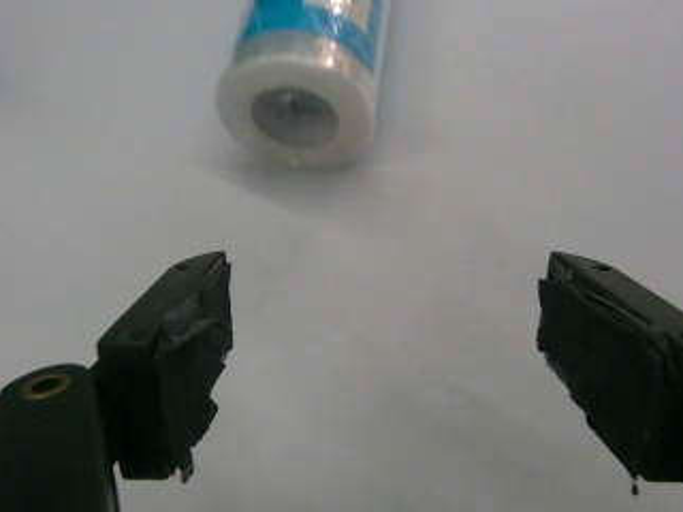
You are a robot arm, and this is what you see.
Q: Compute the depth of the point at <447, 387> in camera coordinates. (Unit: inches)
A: Approx. 6.2 in
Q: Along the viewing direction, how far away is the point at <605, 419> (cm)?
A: Approx. 7.8 cm
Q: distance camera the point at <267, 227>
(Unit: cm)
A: Approx. 19.5 cm
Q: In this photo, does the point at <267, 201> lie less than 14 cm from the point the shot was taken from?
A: No
